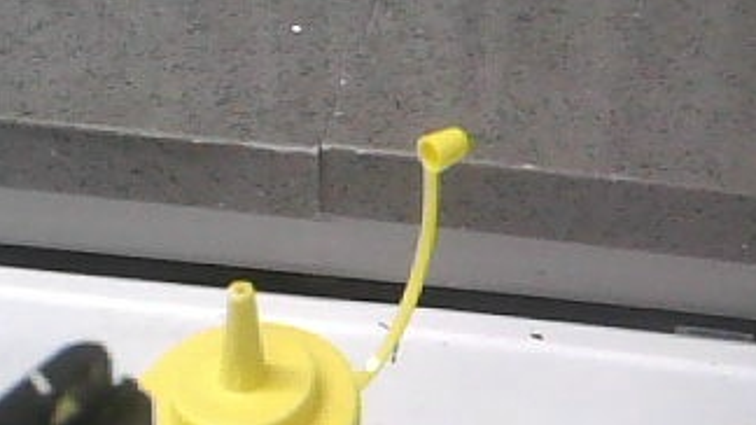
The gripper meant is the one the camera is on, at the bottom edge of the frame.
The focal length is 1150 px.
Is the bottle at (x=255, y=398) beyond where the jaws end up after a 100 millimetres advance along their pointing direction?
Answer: Yes.
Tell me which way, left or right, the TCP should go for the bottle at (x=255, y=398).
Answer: left
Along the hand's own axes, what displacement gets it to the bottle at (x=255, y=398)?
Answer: 59 millimetres to the left; 100 millimetres down; 147 millimetres forward.
